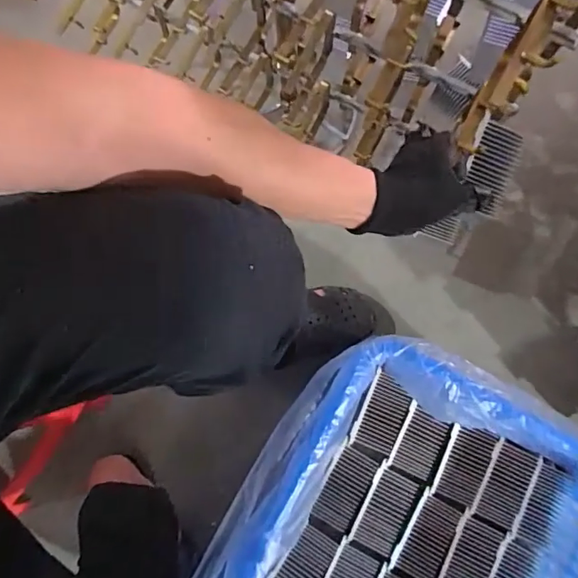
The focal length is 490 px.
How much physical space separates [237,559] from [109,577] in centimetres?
13.9

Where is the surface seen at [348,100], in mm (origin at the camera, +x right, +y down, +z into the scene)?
(84, -267, 686)

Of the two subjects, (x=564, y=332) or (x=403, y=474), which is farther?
(x=564, y=332)

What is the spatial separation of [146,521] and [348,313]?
15.16 inches

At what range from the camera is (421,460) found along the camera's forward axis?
618mm

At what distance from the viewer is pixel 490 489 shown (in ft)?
2.00

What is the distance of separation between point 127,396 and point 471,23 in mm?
740

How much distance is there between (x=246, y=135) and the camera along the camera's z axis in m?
0.34

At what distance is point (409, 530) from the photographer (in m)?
0.60

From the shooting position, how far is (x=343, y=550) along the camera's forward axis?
599mm

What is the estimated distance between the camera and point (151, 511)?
61.1 centimetres

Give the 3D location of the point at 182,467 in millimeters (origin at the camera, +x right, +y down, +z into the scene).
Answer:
(-164, 275, 760)

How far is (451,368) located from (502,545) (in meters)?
0.26

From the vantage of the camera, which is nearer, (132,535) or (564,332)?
(132,535)

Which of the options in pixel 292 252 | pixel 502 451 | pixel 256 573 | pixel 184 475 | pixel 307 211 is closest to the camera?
pixel 292 252

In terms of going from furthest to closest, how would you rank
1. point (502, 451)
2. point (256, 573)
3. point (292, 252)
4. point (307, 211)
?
point (502, 451), point (256, 573), point (307, 211), point (292, 252)

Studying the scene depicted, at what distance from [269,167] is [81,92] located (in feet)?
0.44

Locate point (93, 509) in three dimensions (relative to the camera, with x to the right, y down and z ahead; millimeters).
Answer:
(-239, 270, 606)

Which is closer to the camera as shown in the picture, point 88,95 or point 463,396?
point 88,95

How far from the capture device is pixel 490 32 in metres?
0.51

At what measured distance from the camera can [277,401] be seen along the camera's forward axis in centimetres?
79.6

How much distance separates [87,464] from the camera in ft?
2.48

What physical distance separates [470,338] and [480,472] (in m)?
0.23
